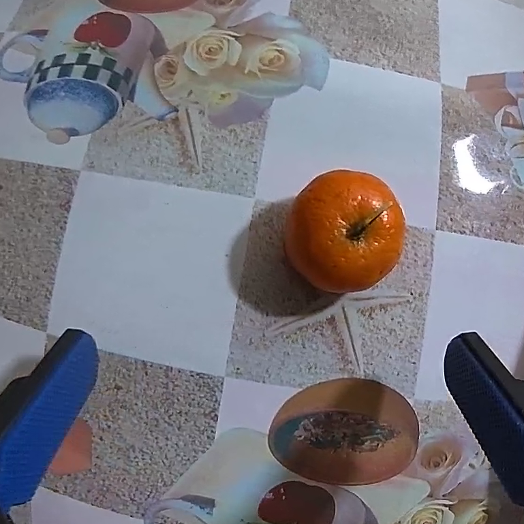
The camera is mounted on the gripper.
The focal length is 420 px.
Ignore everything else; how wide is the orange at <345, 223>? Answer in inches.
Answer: 1.4 inches
